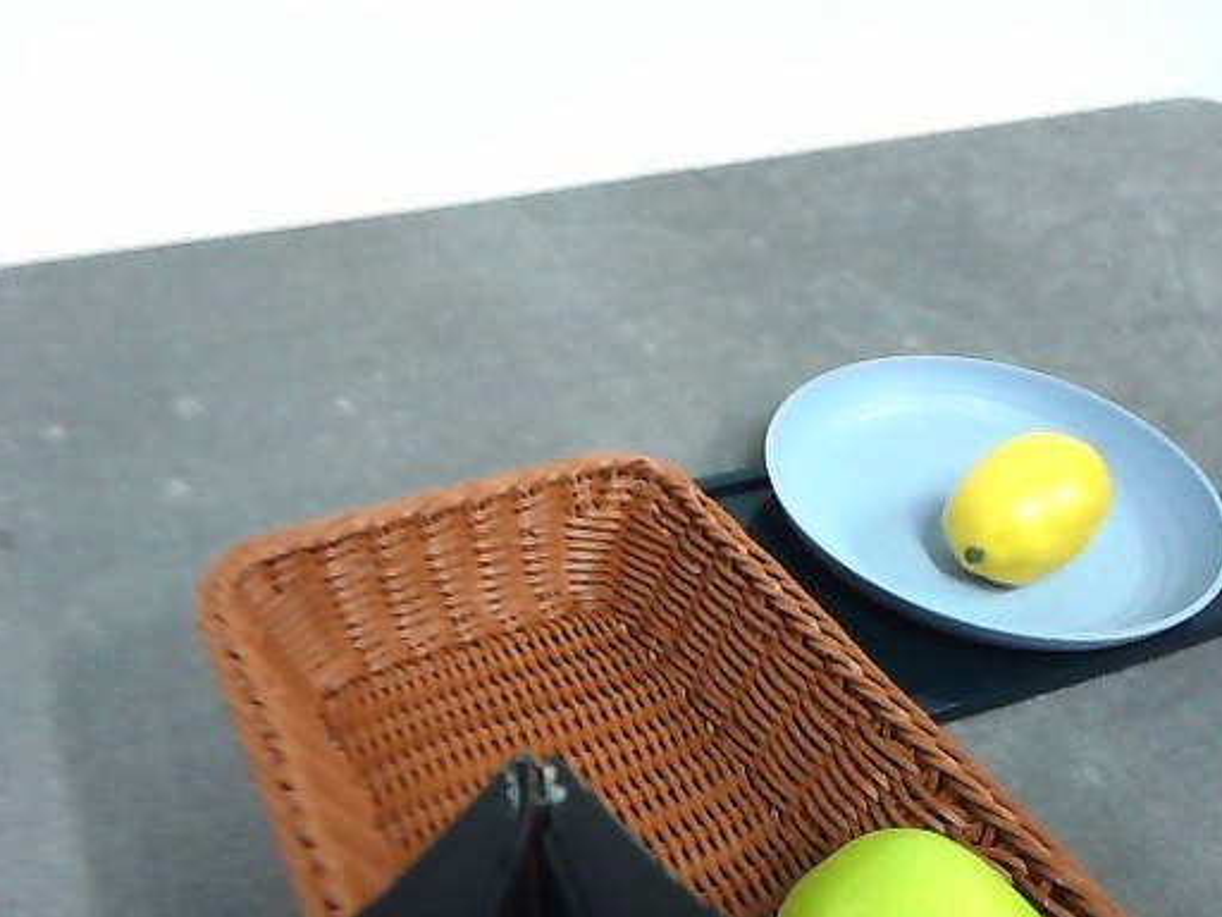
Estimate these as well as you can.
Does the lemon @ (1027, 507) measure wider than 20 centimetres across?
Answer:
Nope.
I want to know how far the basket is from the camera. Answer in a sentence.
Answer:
That's 44.3 centimetres.
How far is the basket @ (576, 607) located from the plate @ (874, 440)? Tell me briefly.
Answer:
20.2 centimetres or so.
